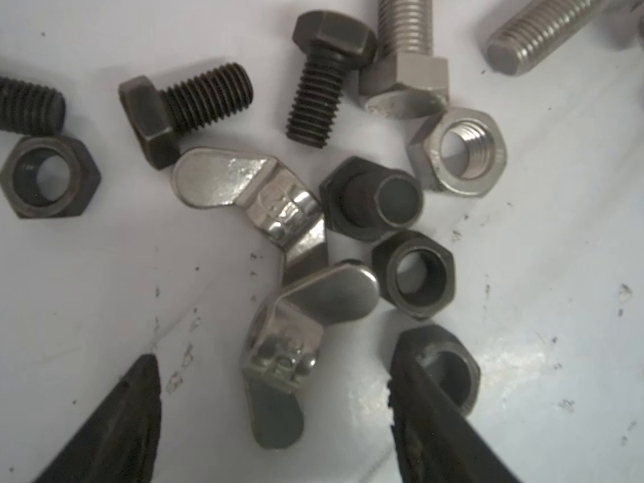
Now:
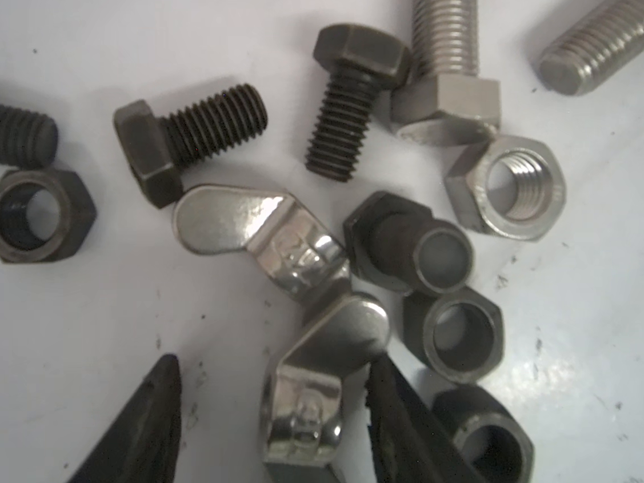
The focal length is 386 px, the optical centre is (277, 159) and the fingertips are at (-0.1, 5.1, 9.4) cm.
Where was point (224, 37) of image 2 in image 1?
[214, 24]
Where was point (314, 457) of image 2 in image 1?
[289, 382]
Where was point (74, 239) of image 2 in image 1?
[82, 198]
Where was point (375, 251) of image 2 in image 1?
[347, 206]
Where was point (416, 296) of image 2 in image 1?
[382, 245]
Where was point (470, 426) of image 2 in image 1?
[427, 353]
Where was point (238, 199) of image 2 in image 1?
[229, 159]
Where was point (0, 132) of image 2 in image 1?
[16, 103]
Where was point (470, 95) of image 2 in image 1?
[423, 70]
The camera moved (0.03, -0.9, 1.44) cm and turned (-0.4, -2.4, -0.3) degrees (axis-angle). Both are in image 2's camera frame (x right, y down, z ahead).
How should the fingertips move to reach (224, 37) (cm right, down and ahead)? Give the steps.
Same point in image 1: (214, 24)
Lens distortion: small, but non-square pixels can throw off triangulation
Depth ≈ 10.7 cm
Right of the camera ≈ -1.5 cm
Down from the camera ≈ -3.2 cm
From the fingertips = (right, down, depth) − fingertips = (-1.5, -3.2, 10.7) − (-0.1, 5.1, 9.4) = (-1.4, -8.3, 1.3) cm
Is that point where the fingertips would close? no
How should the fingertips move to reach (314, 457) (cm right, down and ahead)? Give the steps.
Same point in image 1: (289, 382)
Lens distortion: small
Without the rotation = (289, 382) rotated by (0.4, 2.4, 0.3) degrees = (304, 379)
Disparity in y = 379 − 457 = -78 px
Pixels from centre = 379 − 159 = 220 px
Depth = (focal length × move down − pixels from centre × move ahead) / disparity = (386 × (-0.9) − 220 × 1.44) / (-78) = (-347.4 − 316.8) / (-78) = -664.2 / (-78) = 8.5 cm
Right of the camera ≈ 0.8 cm
Down from the camera ≈ 6.2 cm
From the fingertips = (right, down, depth) − fingertips = (0.8, 6.2, 8.5) − (-0.1, 5.1, 9.4) = (0.9, 1.1, -0.9) cm
Is that point where the fingertips would close? yes
